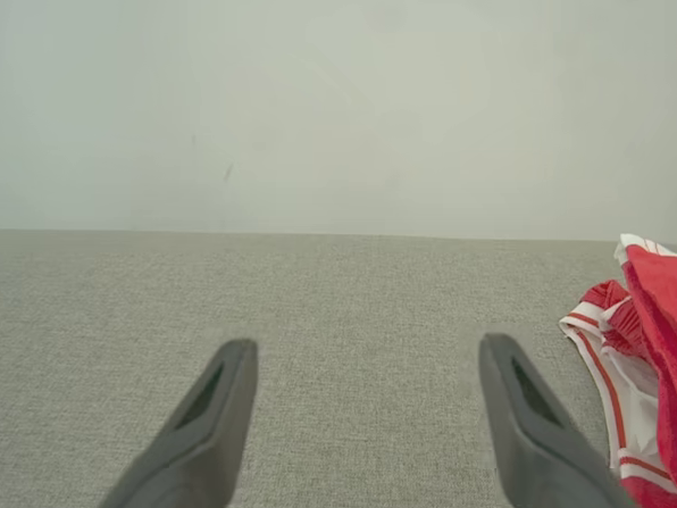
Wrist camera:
**Question:** From the camera, how far is the spot at <283, 173>, in millimeters? Return JSON.
**Answer:** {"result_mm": 640}

**Question:** Quick one: depth of the spot at <250, 175>, in millimeters? Return JSON.
**Answer:** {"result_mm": 645}

**Question:** Does the camera see the spot at <28, 124> at a greater distance than the spot at <662, 292>? Return JSON.
**Answer:** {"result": true}

**Question:** What's the camera depth reading for the spot at <177, 6>, in millimeters? Return JSON.
**Answer:** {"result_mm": 586}

